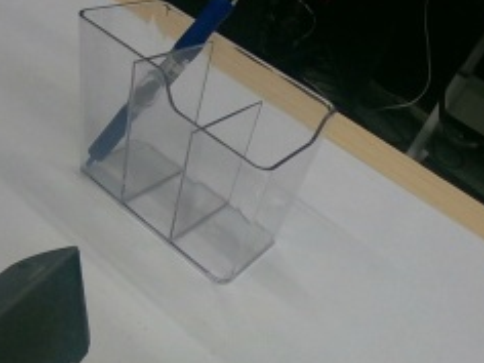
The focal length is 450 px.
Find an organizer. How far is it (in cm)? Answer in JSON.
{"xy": [204, 167], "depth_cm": 21.5}
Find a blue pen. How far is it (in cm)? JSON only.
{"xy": [222, 9], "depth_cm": 24.2}
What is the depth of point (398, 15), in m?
1.529
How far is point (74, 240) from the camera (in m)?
0.247
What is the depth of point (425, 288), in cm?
30.2
